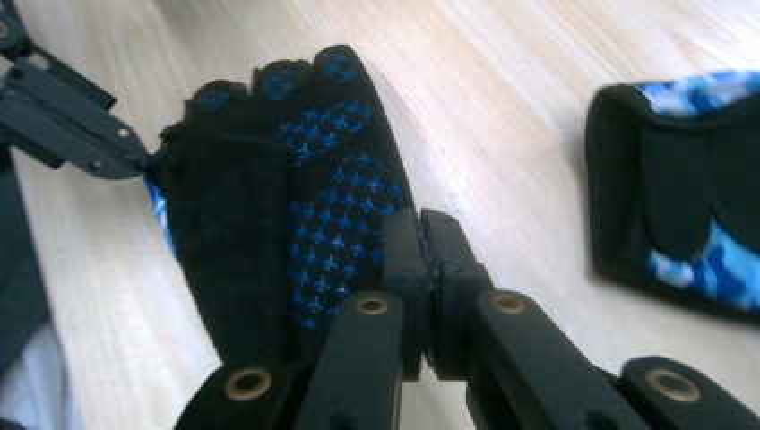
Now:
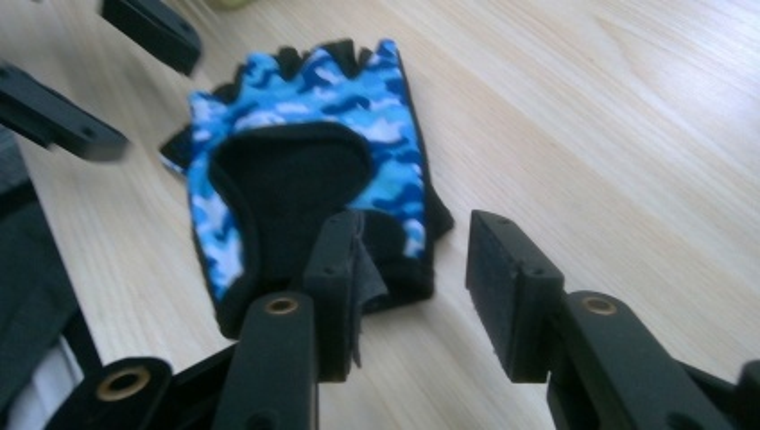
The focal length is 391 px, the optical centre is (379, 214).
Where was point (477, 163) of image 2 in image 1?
[504, 205]
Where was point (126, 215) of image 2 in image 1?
[109, 216]
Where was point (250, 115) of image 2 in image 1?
moved
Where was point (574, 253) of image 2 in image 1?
[602, 331]
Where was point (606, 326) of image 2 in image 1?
on the gripper
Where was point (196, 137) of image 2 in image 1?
moved
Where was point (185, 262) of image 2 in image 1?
[167, 280]
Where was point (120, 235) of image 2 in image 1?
[101, 239]
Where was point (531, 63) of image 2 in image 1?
[585, 84]
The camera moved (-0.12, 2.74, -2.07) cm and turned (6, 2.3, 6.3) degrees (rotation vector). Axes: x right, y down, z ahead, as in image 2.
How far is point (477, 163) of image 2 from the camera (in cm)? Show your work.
Same point in image 1: (504, 205)
Lens distortion: small
Without the rotation = (504, 205) rotated by (-6, -2.3, -6.3) degrees = (488, 233)
Disparity in y = 233 − 163 = 70 px
Pixels from centre = 233 − 214 = 19 px
Depth = (focal length × move down − pixels from centre × move ahead) ÷ disparity = (391 × 2.74 − 19 × (-2.07)) ÷ 70 = (1071.34 − (-39.33)) ÷ 70 = 1110.67 ÷ 70 = 15.9 cm
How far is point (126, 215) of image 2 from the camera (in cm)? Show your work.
Same point in image 1: (109, 216)
Lens distortion: small
Without the rotation = (109, 216) rotated by (-6, -2.3, -6.3) degrees = (86, 290)
Disparity in y = 290 − 215 = 75 px
Pixels from centre = 290 − 214 = 76 px
Depth = (focal length × move down − pixels from centre × move ahead) ÷ disparity = (391 × 2.74 − 76 × (-2.07)) ÷ 75 = (1071.34 − (-157.32)) ÷ 75 = 1228.66 ÷ 75 = 16.4 cm
